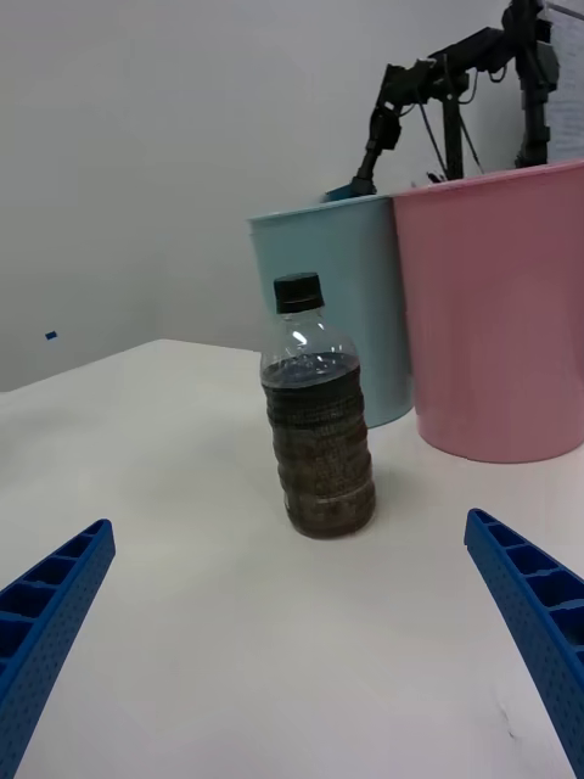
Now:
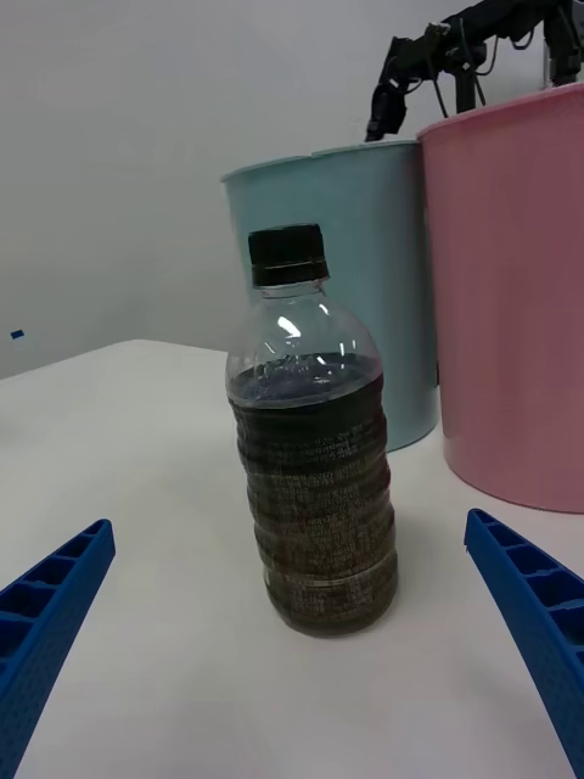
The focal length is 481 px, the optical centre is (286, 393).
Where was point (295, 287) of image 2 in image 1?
[303, 314]
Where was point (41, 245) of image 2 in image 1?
[72, 253]
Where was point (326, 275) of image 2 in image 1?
[322, 304]
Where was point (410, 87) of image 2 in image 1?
[404, 109]
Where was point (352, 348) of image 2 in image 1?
[339, 350]
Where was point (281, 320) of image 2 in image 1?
[295, 333]
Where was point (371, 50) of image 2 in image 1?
[374, 57]
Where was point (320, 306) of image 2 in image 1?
[319, 324]
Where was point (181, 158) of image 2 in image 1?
[196, 169]
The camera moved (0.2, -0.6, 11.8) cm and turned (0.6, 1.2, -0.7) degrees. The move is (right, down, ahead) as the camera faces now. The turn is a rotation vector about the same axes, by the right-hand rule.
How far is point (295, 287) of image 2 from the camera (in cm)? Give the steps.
In image 1: (303, 314)
Lens distortion: small
Corrected for the turn = (303, 314) rotated by (-0.6, -1.2, 0.7) degrees = (294, 319)
Shift in y = 319 - 287 = 32 px
Pixels from centre = 319 - 393 = -74 px
Depth = (focal length * move down - pixels from centre * move ahead) / shift = (481 * (-0.6) - (-74) * 11.8) / 32 = (-288.6 - (-873.2)) / 32 = 584.6 / 32 = 18.3 cm
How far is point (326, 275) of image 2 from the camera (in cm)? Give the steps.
In image 1: (322, 304)
Lens distortion: small
Corrected for the turn = (322, 304) rotated by (-0.6, -1.2, 0.7) degrees = (313, 310)
Shift in y = 310 - 275 = 35 px
Pixels from centre = 310 - 393 = -83 px
Depth = (focal length * move down - pixels from centre * move ahead) / shift = (481 * (-0.6) - (-83) * 11.8) / 35 = (-288.6 - (-979.4)) / 35 = 690.8 / 35 = 19.7 cm
